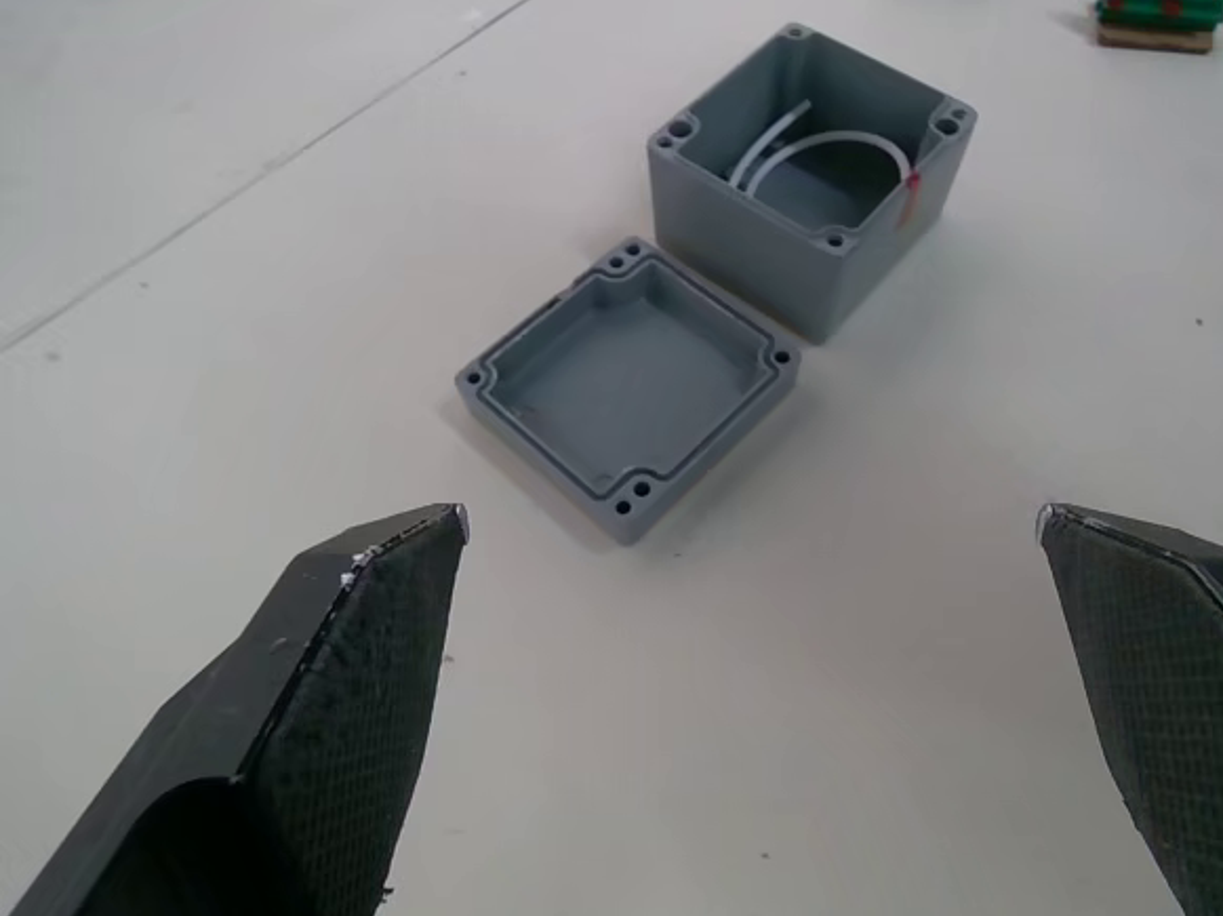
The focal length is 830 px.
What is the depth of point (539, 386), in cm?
25.2
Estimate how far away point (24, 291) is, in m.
0.28
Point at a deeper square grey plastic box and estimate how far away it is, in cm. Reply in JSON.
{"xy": [807, 247], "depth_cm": 23.3}
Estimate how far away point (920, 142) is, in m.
0.27
